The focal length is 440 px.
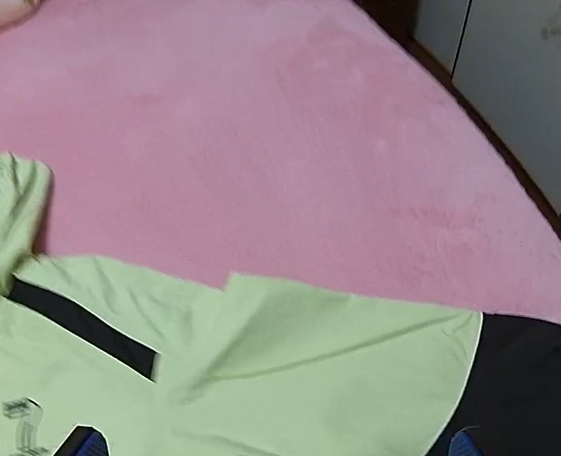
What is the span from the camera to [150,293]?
38.8 centimetres

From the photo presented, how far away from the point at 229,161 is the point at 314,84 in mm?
194

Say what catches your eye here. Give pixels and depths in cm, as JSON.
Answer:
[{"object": "pink bed", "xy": [249, 130], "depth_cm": 53.9}, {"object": "black cuff", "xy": [552, 406], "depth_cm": 29.6}]

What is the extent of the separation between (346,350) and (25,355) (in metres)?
0.299

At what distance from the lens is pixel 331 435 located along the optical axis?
286 mm

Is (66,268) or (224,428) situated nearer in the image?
(224,428)

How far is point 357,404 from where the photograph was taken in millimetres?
305

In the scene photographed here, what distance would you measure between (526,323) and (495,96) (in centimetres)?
120.5

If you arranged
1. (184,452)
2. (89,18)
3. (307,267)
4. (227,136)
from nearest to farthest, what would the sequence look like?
1. (184,452)
2. (307,267)
3. (227,136)
4. (89,18)

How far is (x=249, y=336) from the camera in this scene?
0.333 metres

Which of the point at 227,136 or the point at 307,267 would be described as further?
the point at 227,136

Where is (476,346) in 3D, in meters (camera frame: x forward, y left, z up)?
(0.338, -0.170, -0.096)

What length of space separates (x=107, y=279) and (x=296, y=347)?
0.197m

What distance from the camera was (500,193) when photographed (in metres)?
0.468

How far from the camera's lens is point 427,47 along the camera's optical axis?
1.631 m

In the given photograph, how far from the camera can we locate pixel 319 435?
28.5cm

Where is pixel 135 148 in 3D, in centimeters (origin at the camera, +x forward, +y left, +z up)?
(53.2, 18.3, 10.6)

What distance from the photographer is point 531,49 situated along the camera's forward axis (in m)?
1.065
